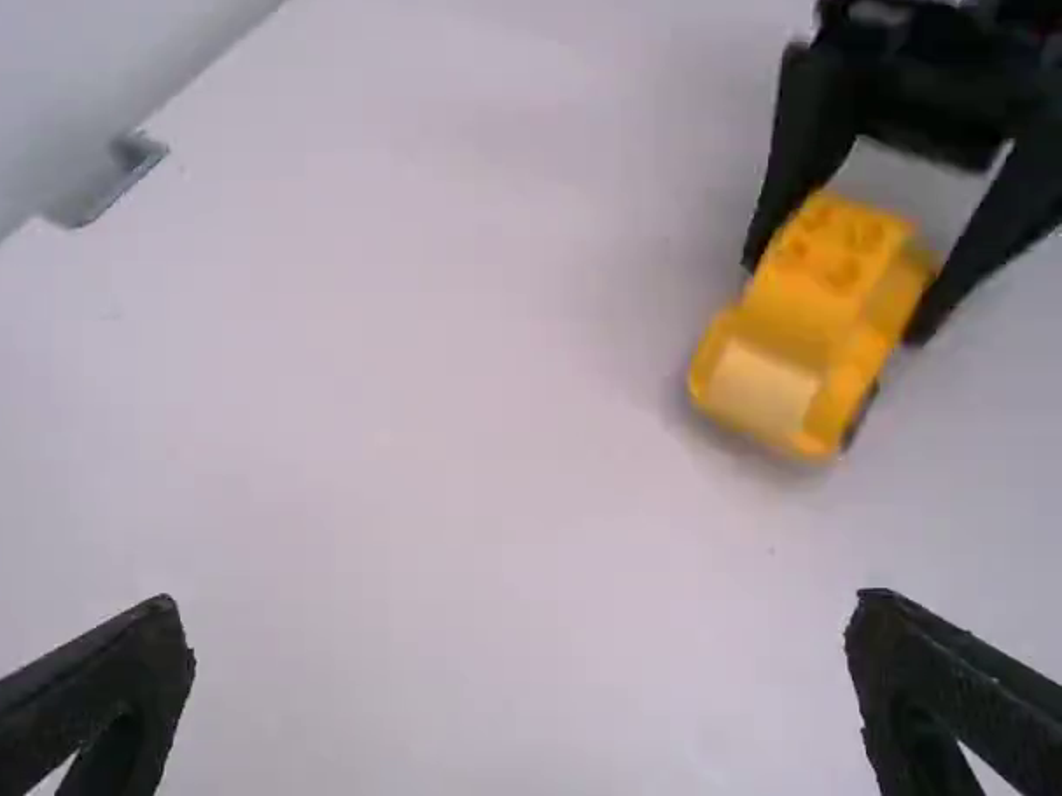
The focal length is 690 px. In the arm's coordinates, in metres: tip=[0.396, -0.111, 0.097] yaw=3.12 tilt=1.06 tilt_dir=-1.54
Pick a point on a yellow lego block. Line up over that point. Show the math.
Yellow lego block: pixel (788, 363)
Going straight down, the gripper lands at: (562, 747)
Gap right in the image ≈ 0.077 m
Gap up in the image ≈ 0.101 m
Image right, in the arm's axes = (cos(yaw), sin(yaw)) = (cos(3.12), sin(3.12)) = (-1.000, 0.022)
Image up, in the arm's axes = (-sin(yaw), cos(yaw)) = (-0.022, -1.000)
Move = gap right · image right + gap up · image up = 0.077 · (-1.000, 0.022) + 0.101 · (-0.022, -1.000) = (-0.079, -0.099) m
Goal = tip + move = (0.396, -0.111) + (-0.079, -0.099) = (0.317, -0.210) m
Distance to move = √((-0.079)² + (-0.099)²) = 0.127 m
Lined up before moving (within 0.02 m)? 0.127 ≥ 0.02, so no
